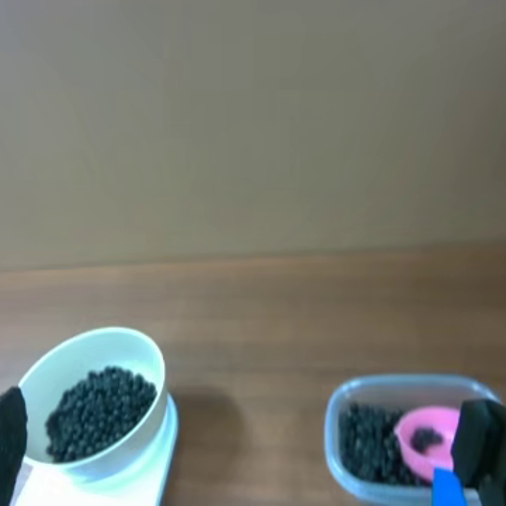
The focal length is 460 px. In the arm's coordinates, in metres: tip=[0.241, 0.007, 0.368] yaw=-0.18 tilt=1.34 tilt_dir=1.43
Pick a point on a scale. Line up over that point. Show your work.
Scale: at (135, 485)
Spot straight below the gripper: below the picture
Gap right in the picture ≈ -0.177 m
Gap up in the picture ≈ 0.162 m
Picture right, in the arm's axes = (cos(yaw), sin(yaw)) = (cos(-0.18), sin(-0.18)) = (0.984, -0.179)
Picture up, in the arm's axes = (-sin(yaw), cos(yaw)) = (0.179, 0.984)
Move = gap right × picture right + gap up × picture up = -0.177 × (0.984, -0.179) + 0.162 × (0.179, 0.984) = (-0.145, 0.191) m
New position = tip + move = (0.241, 0.007) + (-0.145, 0.191) = (0.096, 0.198) m
Distance to move = √((-0.145)² + 0.191²) = 0.240 m
Already lined up (within 0.02 m)? 0.240 ≥ 0.02, so no
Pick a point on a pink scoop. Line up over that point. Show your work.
Pink scoop: at (436, 416)
Spot straight below the gripper: below the picture
Gap right in the picture ≈ 0.128 m
Gap up in the picture ≈ 0.198 m
Picture right, in the arm's axes = (cos(yaw), sin(yaw)) = (cos(-0.18), sin(-0.18)) = (0.984, -0.179)
Picture up, in the arm's axes = (-sin(yaw), cos(yaw)) = (0.179, 0.984)
Move = gap right × picture right + gap up × picture up = 0.128 × (0.984, -0.179) + 0.198 × (0.179, 0.984) = (0.161, 0.172) m
New position = tip + move = (0.241, 0.007) + (0.161, 0.172) = (0.402, 0.179) m
Distance to move = √(0.161² + 0.172²) = 0.236 m
Already lined up (within 0.02 m)? 0.236 ≥ 0.02, so no
